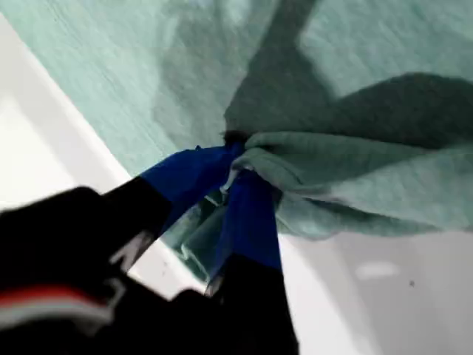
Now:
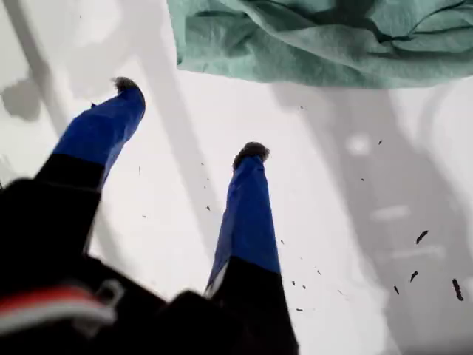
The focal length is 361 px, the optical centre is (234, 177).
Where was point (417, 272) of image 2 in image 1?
out of view
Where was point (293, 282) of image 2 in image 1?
out of view
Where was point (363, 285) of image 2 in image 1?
out of view
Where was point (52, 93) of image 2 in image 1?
out of view
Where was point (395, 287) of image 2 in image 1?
out of view
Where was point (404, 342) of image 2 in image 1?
out of view
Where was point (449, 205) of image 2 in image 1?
out of view
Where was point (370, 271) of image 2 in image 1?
out of view
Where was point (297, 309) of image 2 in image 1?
out of view
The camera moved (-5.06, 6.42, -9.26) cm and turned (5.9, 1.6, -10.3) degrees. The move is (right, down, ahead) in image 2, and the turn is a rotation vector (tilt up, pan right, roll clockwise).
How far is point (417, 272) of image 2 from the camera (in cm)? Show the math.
Same point in image 1: out of view, so can't triangulate
Estimated depth ≈ 24.7 cm
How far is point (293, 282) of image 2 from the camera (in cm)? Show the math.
Same point in image 1: out of view, so can't triangulate
Estimated depth ≈ 30.8 cm
